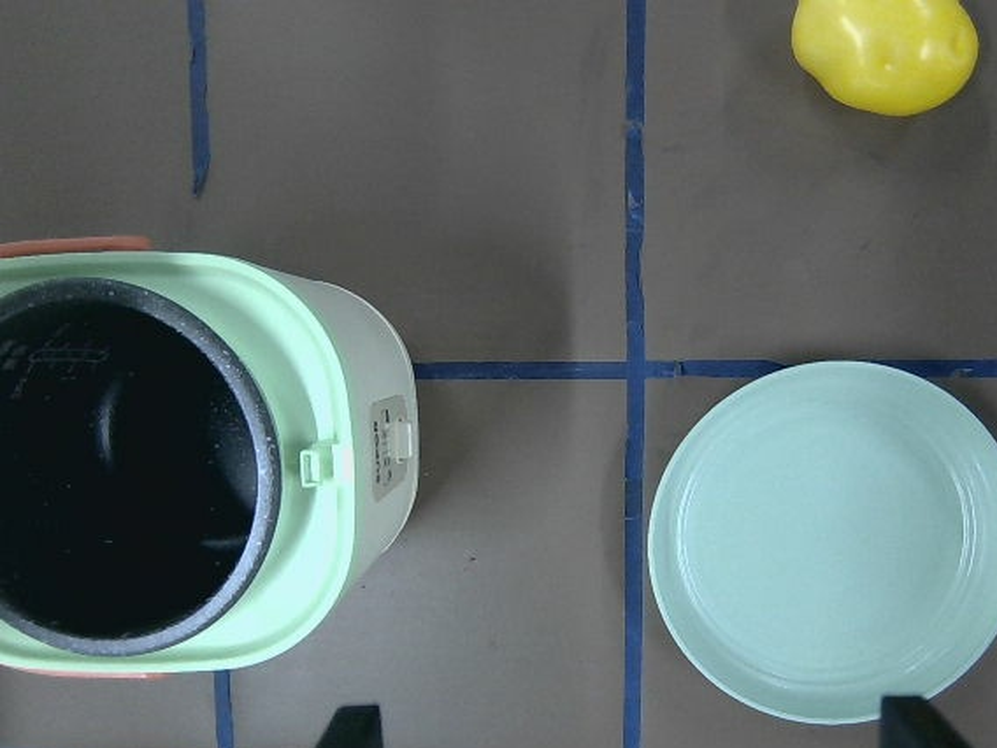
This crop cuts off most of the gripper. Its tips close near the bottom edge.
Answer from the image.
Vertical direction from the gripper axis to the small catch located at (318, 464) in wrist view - Up
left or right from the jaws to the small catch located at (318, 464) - Left
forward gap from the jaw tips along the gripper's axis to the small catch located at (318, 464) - 138 mm
